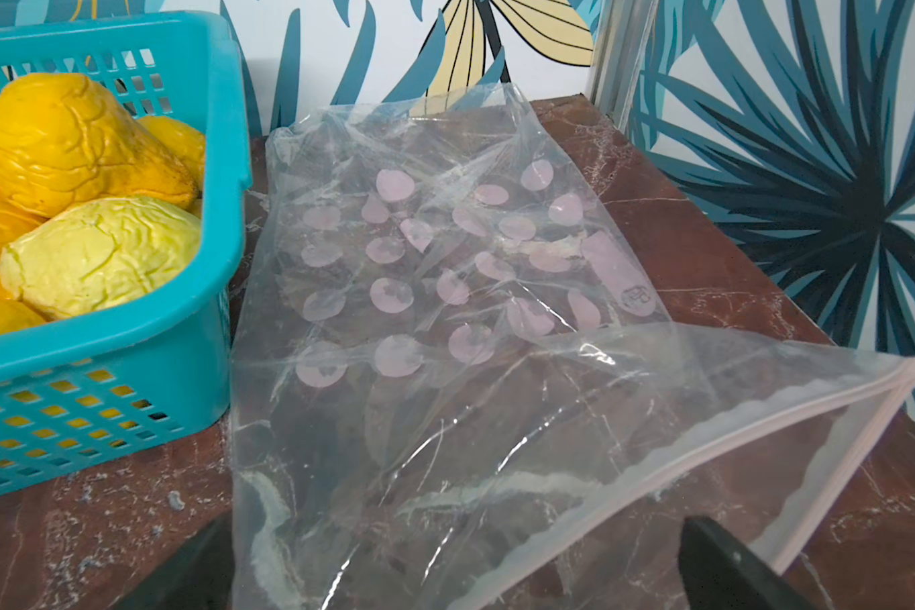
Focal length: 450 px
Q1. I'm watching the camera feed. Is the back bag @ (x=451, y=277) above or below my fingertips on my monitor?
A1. above

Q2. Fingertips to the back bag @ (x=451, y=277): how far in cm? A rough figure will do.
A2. approx 19 cm

